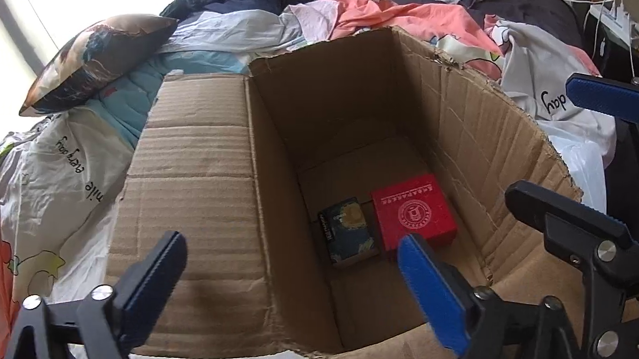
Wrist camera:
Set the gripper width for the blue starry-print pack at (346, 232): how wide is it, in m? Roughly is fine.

roughly 0.04 metres

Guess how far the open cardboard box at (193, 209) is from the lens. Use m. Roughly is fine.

The open cardboard box at (193, 209) sits about 0.14 metres away.

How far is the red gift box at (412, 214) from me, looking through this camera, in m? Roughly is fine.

It's roughly 0.24 metres from the lens.

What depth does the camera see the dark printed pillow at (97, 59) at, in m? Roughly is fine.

I'd estimate 0.45 metres.

